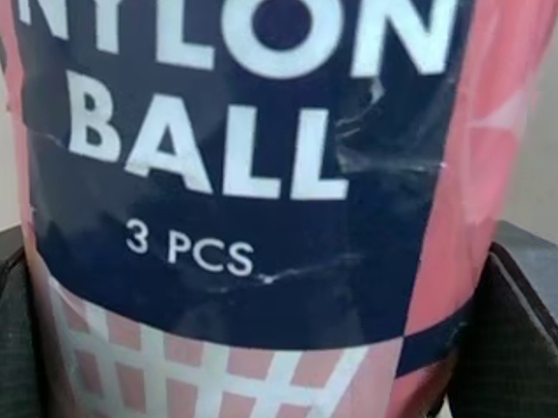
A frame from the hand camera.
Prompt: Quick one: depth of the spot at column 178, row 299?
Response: 6.1 cm

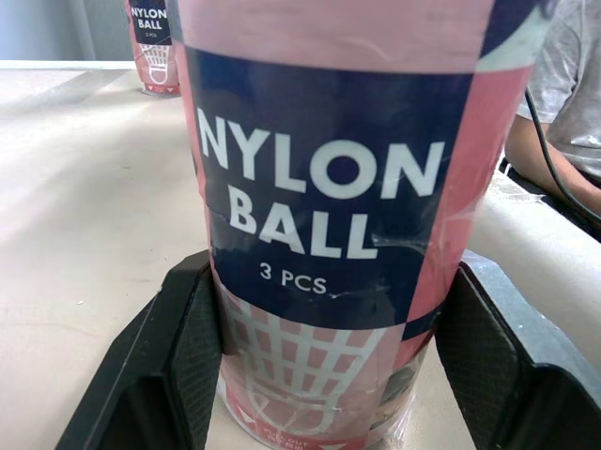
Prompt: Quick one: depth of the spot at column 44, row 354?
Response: 11.2 cm

